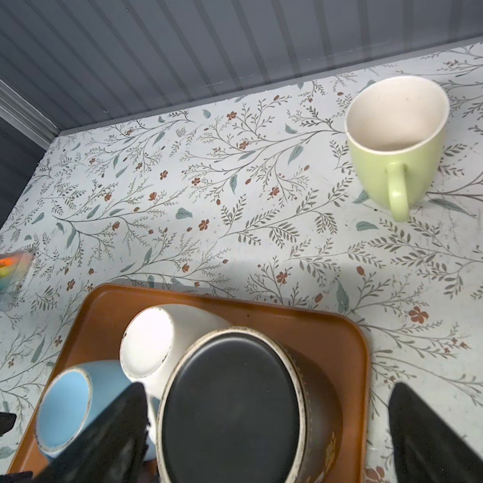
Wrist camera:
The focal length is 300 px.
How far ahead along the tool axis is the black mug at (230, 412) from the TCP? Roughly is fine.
6 cm.
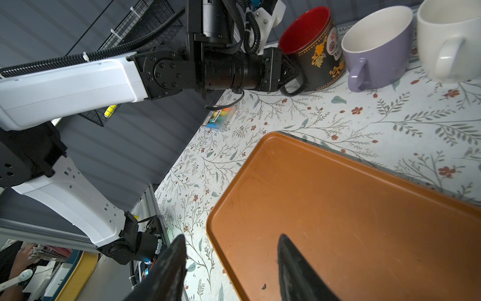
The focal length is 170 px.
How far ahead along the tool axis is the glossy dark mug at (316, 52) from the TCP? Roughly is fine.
29 cm.
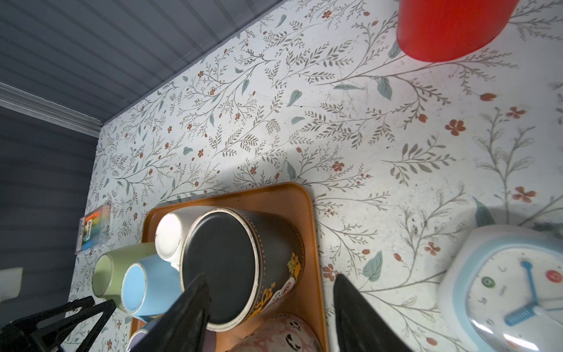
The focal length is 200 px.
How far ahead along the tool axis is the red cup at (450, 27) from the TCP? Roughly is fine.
17 cm.
